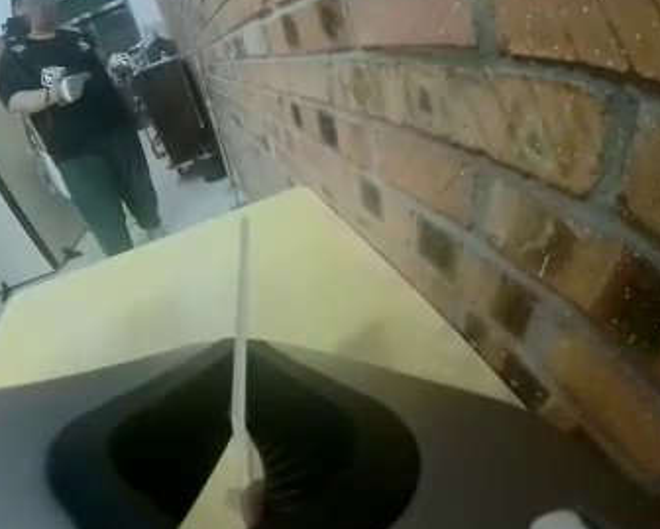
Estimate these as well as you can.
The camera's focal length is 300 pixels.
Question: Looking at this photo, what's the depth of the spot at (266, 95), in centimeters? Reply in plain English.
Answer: Relative to the camera, the spot at (266, 95) sits at a depth of 48.4 centimeters.

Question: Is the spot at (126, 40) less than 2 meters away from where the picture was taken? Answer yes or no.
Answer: no

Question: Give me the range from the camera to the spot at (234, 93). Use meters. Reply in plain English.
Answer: From the viewpoint of this photo, the spot at (234, 93) is 0.737 meters away.

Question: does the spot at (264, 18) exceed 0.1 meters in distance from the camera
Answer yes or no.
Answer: yes

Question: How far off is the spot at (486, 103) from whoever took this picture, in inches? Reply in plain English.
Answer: The camera is separated from the spot at (486, 103) by 5.7 inches.

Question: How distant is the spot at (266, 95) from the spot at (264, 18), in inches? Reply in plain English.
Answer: The segment joining the spot at (264, 18) and the spot at (266, 95) has a length of 6.8 inches.

